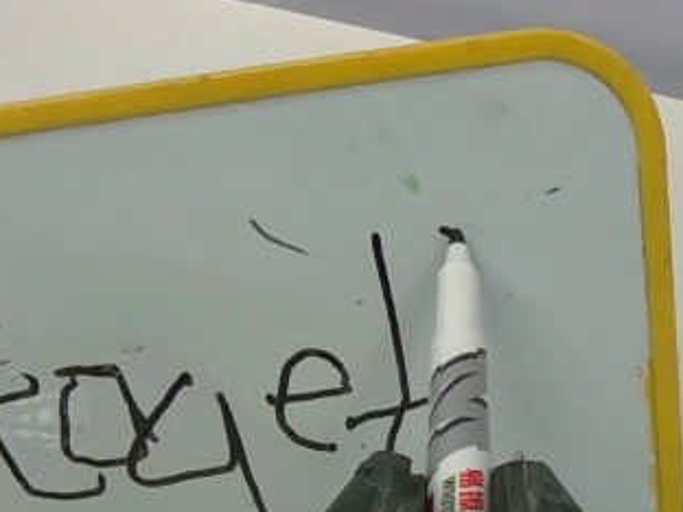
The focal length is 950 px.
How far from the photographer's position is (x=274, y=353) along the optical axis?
0.200 meters

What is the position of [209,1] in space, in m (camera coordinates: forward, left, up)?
(0.668, 0.084, 0.167)

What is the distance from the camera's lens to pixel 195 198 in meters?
0.193

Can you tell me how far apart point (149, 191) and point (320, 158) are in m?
0.034

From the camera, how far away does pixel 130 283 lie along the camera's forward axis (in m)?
0.198

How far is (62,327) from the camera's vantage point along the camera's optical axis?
0.201m

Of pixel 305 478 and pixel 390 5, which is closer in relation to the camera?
pixel 305 478

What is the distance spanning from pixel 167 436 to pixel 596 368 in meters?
0.092

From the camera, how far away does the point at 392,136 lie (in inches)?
7.40

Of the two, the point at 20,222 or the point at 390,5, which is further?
the point at 390,5

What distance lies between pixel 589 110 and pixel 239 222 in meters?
0.072

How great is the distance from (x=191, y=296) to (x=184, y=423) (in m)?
0.028

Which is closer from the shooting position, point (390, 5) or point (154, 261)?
point (154, 261)

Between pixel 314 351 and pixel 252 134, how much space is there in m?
0.045

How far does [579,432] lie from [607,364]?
0.017 m

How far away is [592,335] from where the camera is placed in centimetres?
19.6

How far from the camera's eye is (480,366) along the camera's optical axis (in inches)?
6.03

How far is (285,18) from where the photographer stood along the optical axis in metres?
0.643

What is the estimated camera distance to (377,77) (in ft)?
0.609

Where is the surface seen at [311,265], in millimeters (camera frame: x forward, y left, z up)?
(195, 5, -2)

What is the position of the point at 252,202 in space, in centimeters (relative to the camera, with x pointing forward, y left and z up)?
(19.2, 1.7, 1.0)
